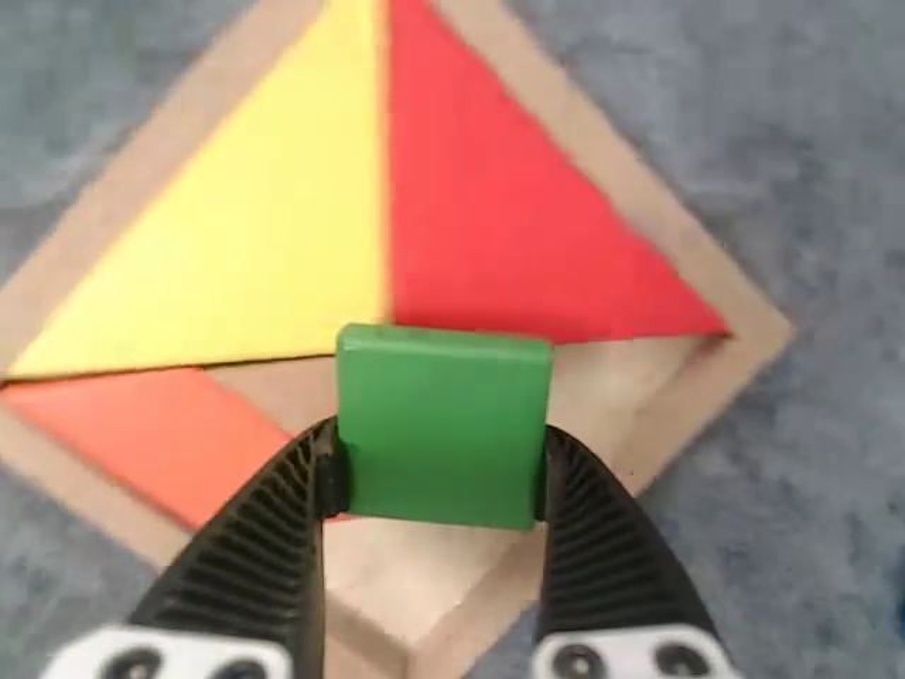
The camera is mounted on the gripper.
**Question:** Sweeping your eyes right to left across the picture, which one do you see second, the yellow triangle seen at (x=252, y=258) or the green square?
**Answer:** the yellow triangle

**Question:** Tearing strips off a print of this image starting at its top, which of the green square or the yellow triangle seen at (x=252, y=258) is torn away first?
**Answer:** the yellow triangle

**Question:** Which way, right or left in the image, would the green square be shoved if the yellow triangle seen at (x=252, y=258) were pushed straight into it?
**Answer:** right

